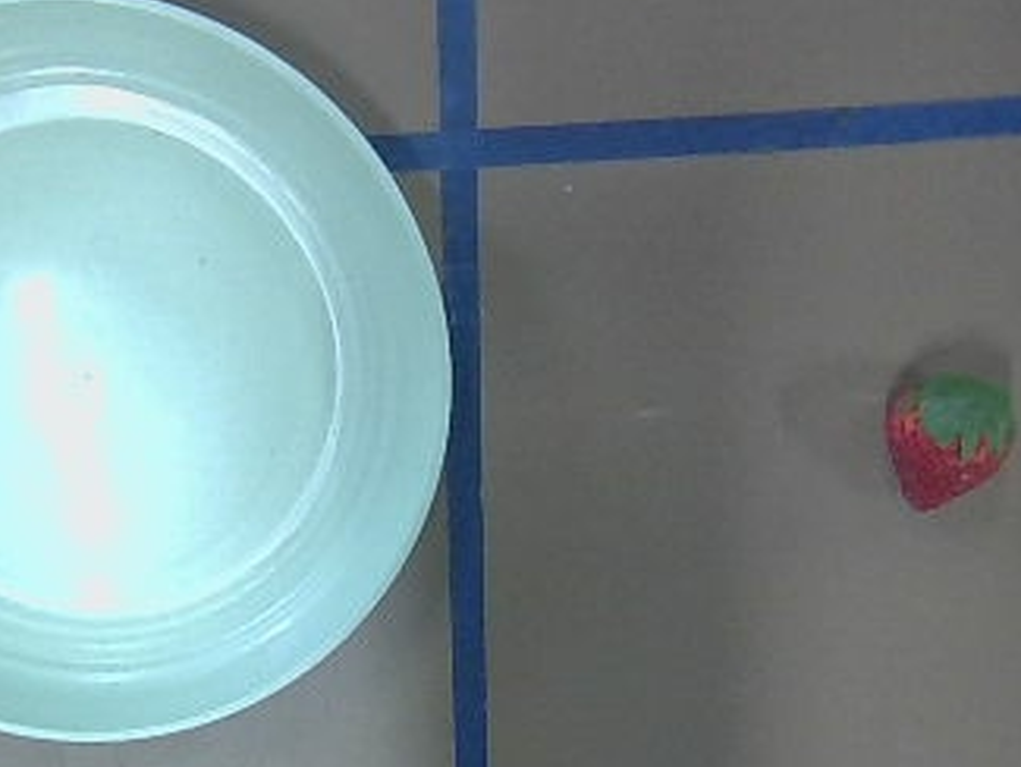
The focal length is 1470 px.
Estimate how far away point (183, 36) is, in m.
0.357
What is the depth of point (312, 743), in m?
0.436
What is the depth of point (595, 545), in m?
0.416
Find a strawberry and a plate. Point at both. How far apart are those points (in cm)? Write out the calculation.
Strawberry: at (947, 416), depth: about 38.0 cm
Plate: at (76, 337), depth: about 39.4 cm
Offset across the image: about 22.8 cm
Depth offset = 39.4 - 38.0 = 1.4 cm
Total distance = sqrt(offset across the image^2 + depth offset^2) = sqrt(22.8^2 + 1.4^2) = 22.8 cm
